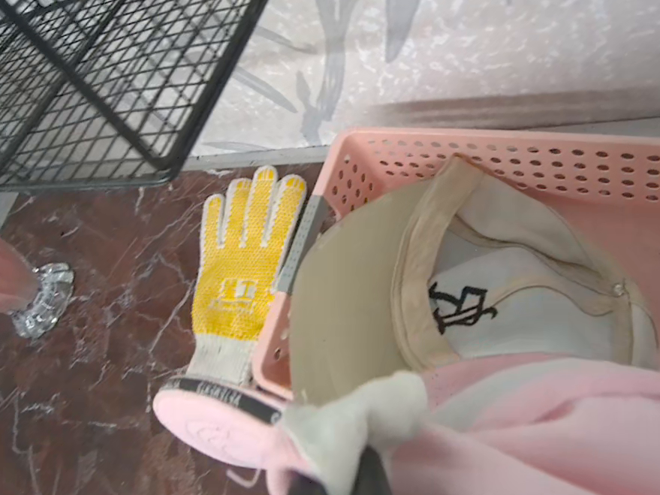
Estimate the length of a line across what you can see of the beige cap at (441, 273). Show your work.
Physical size ≈ 22.4 cm
Opposite edges: (292, 290), (609, 256)
Size in the image = √((609 - 292)² + (290 - 256)²) = 319 px
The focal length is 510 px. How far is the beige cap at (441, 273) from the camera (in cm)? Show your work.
Depth = focal length × physical size / size in the image = 510 × 22.4 / 319 = 35.8 cm
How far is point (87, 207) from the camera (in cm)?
71.6
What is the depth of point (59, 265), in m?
0.665
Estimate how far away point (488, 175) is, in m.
0.402
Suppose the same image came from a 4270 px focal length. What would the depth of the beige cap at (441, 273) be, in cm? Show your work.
Depth = focal length × physical size / size in the image = 4270 × 22.4 / 319 = 299.8 cm
